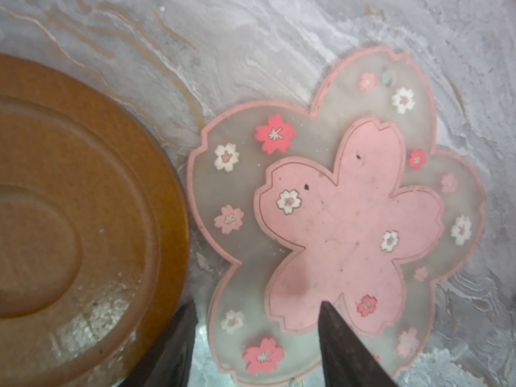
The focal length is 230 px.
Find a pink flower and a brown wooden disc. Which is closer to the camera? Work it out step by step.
Pink flower: pixel (341, 221), depth: about 10.9 cm
Brown wooden disc: pixel (35, 221), depth: about 7.5 cm
Compare the depths: 7.5 < 10.9
Closer: brown wooden disc
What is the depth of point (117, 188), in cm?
7.7
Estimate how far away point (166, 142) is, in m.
0.088
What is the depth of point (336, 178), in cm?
10.6
